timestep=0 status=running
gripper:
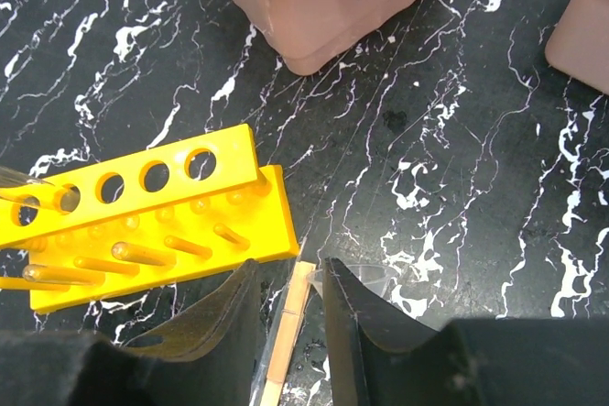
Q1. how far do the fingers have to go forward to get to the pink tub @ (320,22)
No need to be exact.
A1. 20 cm

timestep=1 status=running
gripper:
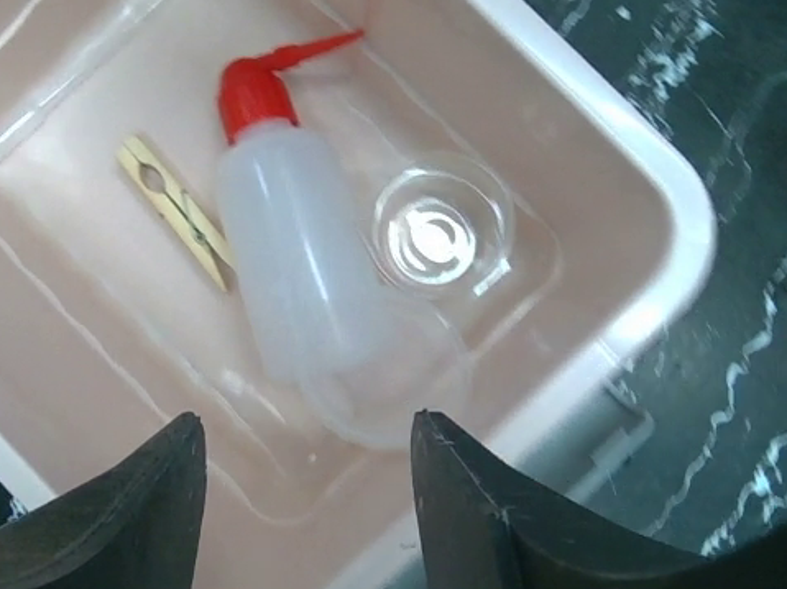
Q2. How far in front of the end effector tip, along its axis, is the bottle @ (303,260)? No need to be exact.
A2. 13 cm

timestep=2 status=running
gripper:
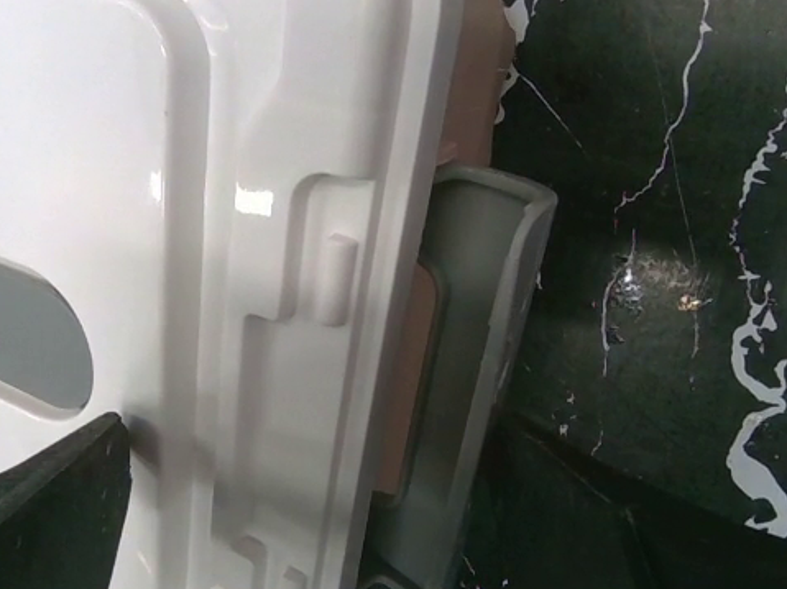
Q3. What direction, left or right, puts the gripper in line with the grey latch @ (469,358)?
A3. right

